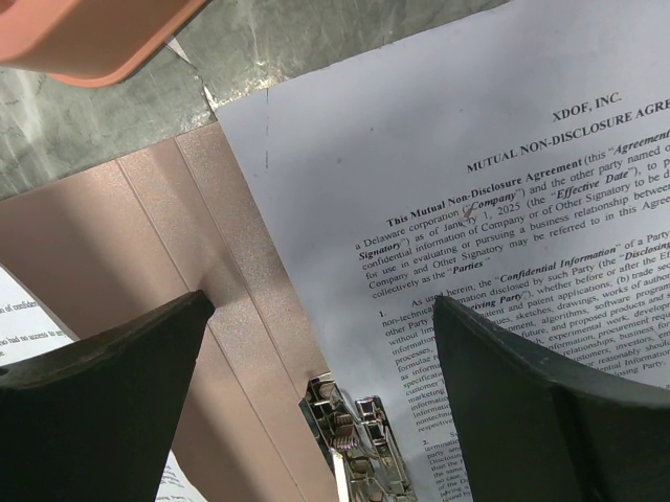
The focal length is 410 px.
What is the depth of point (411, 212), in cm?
13.8
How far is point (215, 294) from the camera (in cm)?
15.1
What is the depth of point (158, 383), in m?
0.111
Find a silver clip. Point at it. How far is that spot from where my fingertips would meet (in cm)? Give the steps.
Where the fingertips would meet: at (317, 302), depth: about 14.9 cm
Silver clip: at (351, 434), depth: about 17.4 cm
Ahead = object depth - fingertip depth = 17.4 - 14.9 = 2.5 cm
Right of the fingertips: about 1.3 cm
Down from the fingertips: about 5.9 cm
Total distance = sqrt(ahead^2 + right^2 + down^2) = sqrt(2.5^2 + 1.3^2 + 5.9^2) = 6.5 cm
